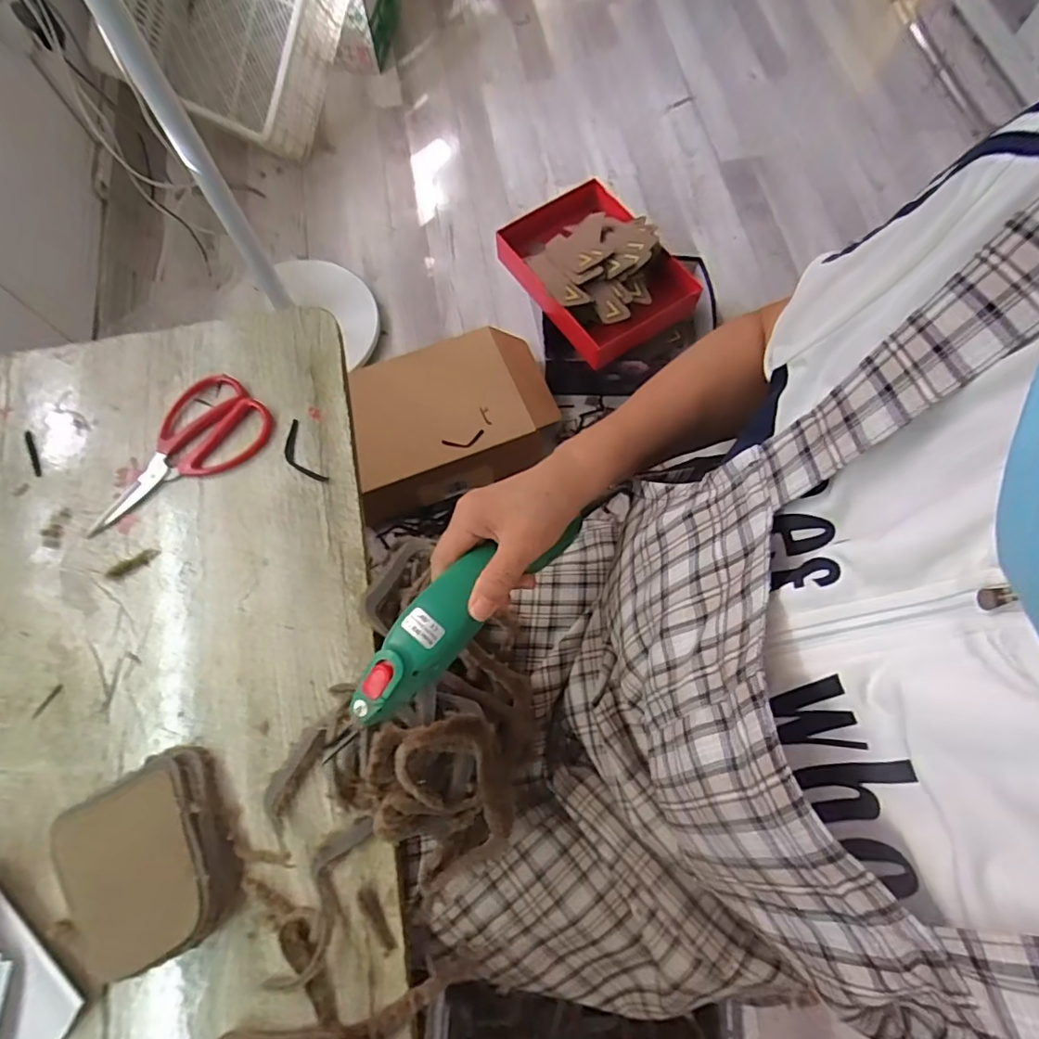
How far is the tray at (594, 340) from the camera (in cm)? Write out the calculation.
Edges: (541, 205), (653, 338)
True span parallel to the image plane ≈ 31.5 cm
Span in the image = √((653 - 541)² + (338 - 205)²) = 174 px
Focal length ≈ 560 px
Depth = focal length · true span / span in the image = 560 · 31.5 / 174 = 101.4 cm
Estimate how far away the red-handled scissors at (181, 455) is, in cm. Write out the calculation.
Edges: (90, 530), (270, 439)
True span parallel to the image plane ≈ 19.2 cm
Span in the image = √((270 - 90)² + (530 - 439)²) = 202 px
Depth = focal length · true span / span in the image = 560 · 19.2 / 202 = 53.2 cm
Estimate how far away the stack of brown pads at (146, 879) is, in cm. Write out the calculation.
Edges: (126, 775), (176, 956)
True span parallel to the image plane ≈ 13.8 cm
Span in the image = √((176 - 126)² + (956 - 775)²) = 188 px
Depth = focal length · true span / span in the image = 560 · 13.8 / 188 = 41.1 cm
